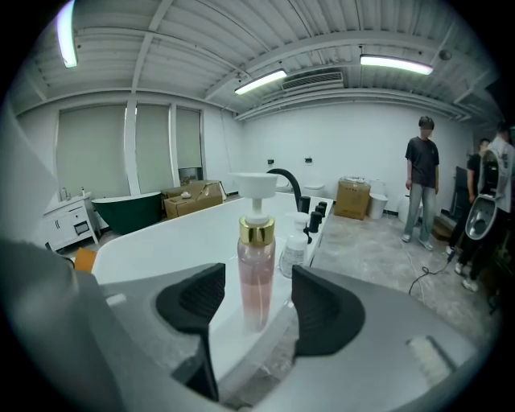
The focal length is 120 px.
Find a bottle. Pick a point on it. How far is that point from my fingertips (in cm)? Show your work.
Where the fingertips would meet: at (250, 262), depth ~ 10.7 cm
Bottle: at (294, 253), depth ~ 25.0 cm
Ahead = object depth - fingertip depth = 25.0 - 10.7 = 14.3 cm
Right of the fingertips ~ 8.5 cm
Down from the fingertips ~ 5.2 cm
Straight-line distance = sqrt(ahead**2 + right**2 + down**2) = sqrt(14.3**2 + 8.5**2 + 5.2**2) = 17.4 cm
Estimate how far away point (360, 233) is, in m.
1.449
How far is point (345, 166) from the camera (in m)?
2.448
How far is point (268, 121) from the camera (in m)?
3.283
